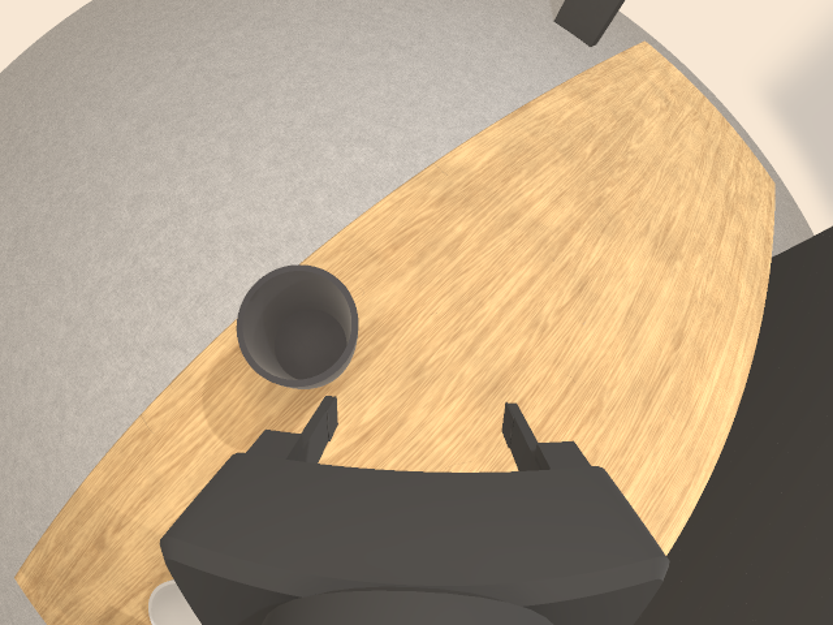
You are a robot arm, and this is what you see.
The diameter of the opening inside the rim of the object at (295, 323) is 2.9 inches.
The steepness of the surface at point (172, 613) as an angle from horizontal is 53°.
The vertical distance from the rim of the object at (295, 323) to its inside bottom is 3.0 inches.
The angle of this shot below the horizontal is 72°.
